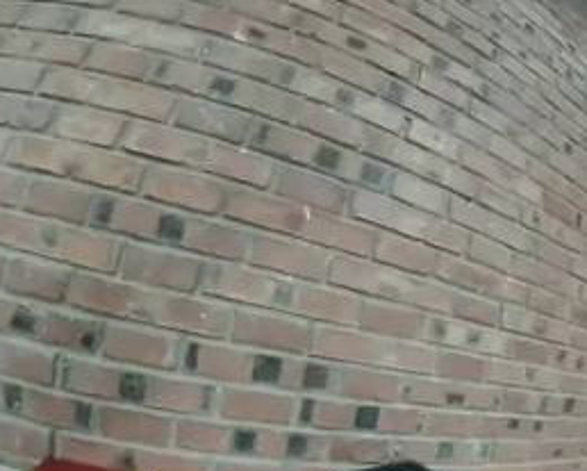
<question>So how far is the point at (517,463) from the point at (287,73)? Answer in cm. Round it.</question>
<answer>89 cm</answer>
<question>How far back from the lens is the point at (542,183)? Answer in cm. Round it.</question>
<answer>64 cm</answer>
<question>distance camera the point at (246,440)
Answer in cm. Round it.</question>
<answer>48 cm</answer>
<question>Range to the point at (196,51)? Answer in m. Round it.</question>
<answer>0.57 m</answer>
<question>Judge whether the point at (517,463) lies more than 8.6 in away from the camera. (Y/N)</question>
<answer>Y</answer>
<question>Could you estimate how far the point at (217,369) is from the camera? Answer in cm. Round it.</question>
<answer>49 cm</answer>
